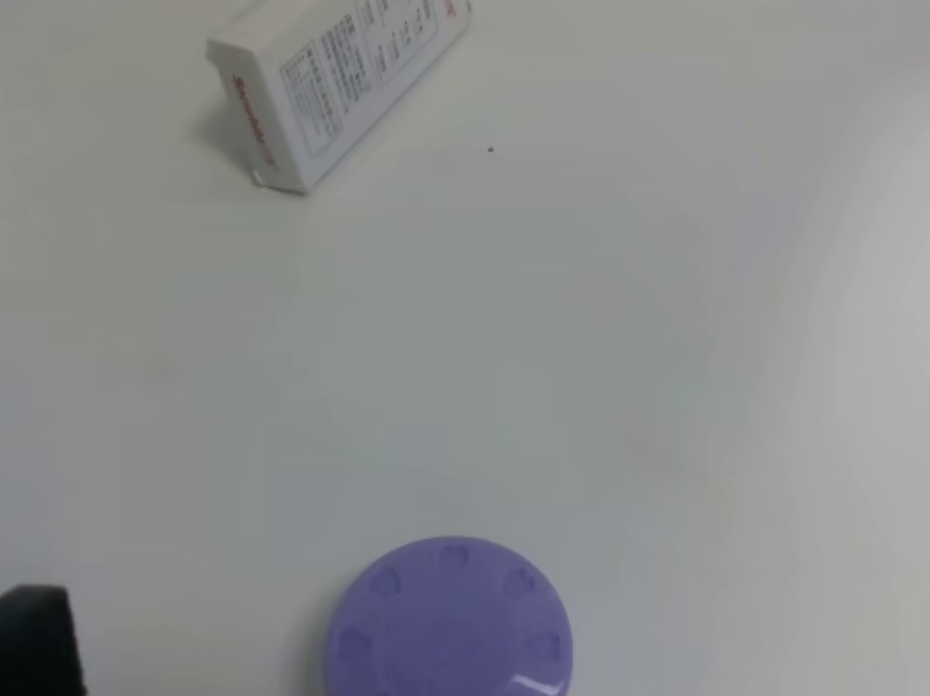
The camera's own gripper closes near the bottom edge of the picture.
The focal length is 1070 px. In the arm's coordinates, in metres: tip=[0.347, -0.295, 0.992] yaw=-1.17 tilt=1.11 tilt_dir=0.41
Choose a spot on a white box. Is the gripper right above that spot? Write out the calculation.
White box: at (340, 69)
Where the gripper would land: below the picture
Error right in the picture ≈ -0.065 m
Error up in the picture ≈ 0.351 m
Picture right, in the arm's axes = (cos(yaw), sin(yaw)) = (cos(-1.17), sin(-1.17)) = (0.390, -0.921)
Picture up, in the arm's axes = (-sin(yaw), cos(yaw)) = (0.921, 0.390)
Move = error right * picture right + error up * picture up = -0.065 * (0.390, -0.921) + 0.351 * (0.921, 0.390) = (0.298, 0.197) m
Goal = tip + move = (0.347, -0.295) + (0.298, 0.197) = (0.645, -0.098) m
Length of the move = sqrt(0.298^2 + 0.197^2) = 0.357 m
Lined up (within 0.02 m)? 0.357 >= 0.02, so no
